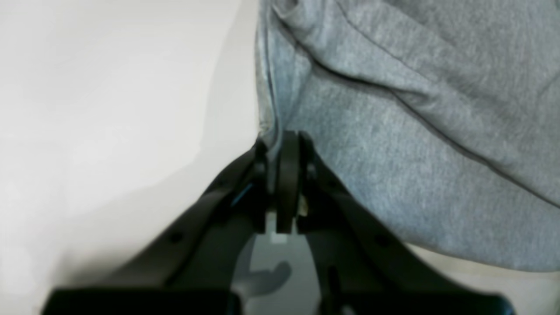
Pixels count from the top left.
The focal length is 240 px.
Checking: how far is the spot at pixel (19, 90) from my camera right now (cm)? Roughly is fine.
11 cm
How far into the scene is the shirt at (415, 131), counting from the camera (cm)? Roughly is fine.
16 cm
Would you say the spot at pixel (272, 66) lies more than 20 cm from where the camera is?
no
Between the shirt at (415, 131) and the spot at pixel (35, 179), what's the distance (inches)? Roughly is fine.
8 in
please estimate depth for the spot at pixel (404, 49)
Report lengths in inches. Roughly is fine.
6 in
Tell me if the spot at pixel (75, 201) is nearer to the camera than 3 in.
no
